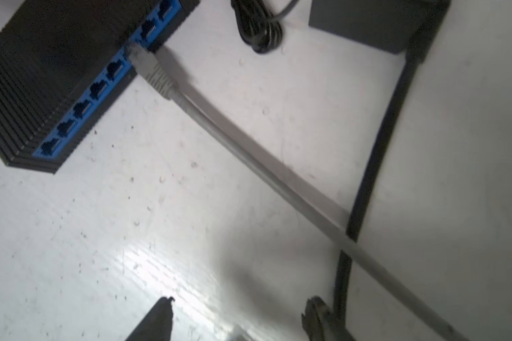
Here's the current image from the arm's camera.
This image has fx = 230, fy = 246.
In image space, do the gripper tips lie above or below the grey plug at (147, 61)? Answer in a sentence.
The gripper tips appear below the grey plug at (147, 61) in the image.
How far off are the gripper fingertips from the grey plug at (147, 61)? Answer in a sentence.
That's about 0.125 metres.
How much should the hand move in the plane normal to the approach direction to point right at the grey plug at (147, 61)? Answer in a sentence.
Go 0.049 metres left and 0.085 metres up.
